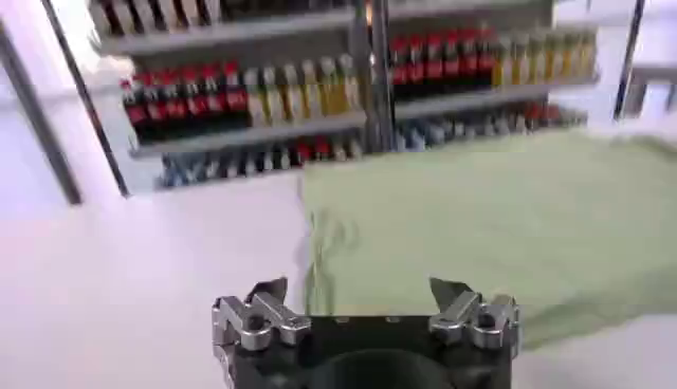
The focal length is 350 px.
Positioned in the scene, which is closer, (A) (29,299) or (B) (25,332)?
(B) (25,332)

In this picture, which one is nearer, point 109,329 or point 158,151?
point 109,329

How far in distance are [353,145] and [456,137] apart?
424 millimetres

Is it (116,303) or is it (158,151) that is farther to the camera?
(158,151)

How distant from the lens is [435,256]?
1.229 feet

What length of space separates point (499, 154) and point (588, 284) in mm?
353

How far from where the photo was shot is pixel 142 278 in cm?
40.7

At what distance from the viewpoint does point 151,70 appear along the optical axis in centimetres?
145.9

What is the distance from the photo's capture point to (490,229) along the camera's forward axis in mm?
408

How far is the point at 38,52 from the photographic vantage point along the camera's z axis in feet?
5.44

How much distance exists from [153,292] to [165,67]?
1.37 m

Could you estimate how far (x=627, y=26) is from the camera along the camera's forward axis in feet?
6.56

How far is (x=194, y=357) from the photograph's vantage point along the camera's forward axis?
294mm

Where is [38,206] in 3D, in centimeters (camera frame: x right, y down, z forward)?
(-165.2, 4.2, 190.1)

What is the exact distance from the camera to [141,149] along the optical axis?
4.163 ft

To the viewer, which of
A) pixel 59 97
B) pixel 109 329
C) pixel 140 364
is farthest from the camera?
pixel 59 97

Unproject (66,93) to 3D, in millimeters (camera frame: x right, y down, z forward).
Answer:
(-1372, -530, 1736)

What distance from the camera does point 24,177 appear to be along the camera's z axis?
1839mm

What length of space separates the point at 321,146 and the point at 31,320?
1.13m

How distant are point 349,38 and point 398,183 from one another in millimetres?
1159

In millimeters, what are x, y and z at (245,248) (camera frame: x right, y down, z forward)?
(-117, 62, 437)

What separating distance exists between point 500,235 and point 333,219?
20.9cm

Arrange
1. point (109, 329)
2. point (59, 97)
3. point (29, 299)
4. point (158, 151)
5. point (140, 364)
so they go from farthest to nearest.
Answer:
point (59, 97)
point (158, 151)
point (29, 299)
point (109, 329)
point (140, 364)
